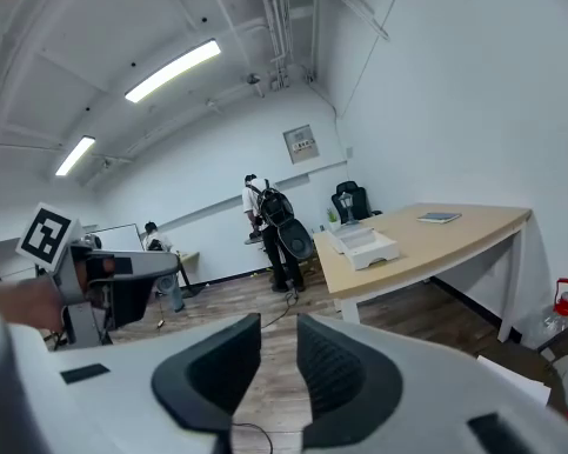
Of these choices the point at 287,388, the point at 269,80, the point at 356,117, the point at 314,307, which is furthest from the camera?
the point at 269,80

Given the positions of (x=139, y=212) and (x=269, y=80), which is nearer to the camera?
(x=269, y=80)

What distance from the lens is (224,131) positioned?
2.794 m

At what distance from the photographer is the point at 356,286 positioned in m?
0.504

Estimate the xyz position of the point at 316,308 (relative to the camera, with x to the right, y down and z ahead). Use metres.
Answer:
(0.331, 0.812, 1.648)

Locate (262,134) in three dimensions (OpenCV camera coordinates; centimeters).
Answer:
(-34.8, -155.7, 275.1)

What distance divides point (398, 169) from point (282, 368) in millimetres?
1978

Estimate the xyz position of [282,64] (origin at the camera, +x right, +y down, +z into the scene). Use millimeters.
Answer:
(6, -2408, 2053)

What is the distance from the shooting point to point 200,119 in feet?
9.152

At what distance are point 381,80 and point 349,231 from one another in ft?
4.699

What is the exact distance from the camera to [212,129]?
2.805 metres

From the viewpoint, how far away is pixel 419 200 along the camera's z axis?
1346mm

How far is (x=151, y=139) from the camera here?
107.19 inches

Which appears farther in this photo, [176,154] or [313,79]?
[176,154]

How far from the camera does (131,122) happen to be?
2203mm

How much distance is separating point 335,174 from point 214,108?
89.41 inches

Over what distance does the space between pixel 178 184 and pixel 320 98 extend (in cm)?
300.9

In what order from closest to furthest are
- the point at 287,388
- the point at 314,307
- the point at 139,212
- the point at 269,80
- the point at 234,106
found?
the point at 287,388 → the point at 314,307 → the point at 269,80 → the point at 234,106 → the point at 139,212

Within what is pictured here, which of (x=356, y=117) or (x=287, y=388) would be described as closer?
(x=287, y=388)

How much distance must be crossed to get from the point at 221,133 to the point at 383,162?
262.4 cm

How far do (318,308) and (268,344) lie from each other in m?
0.591

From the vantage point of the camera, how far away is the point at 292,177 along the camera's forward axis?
2.813 metres

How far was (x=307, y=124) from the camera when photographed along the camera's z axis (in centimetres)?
265.8
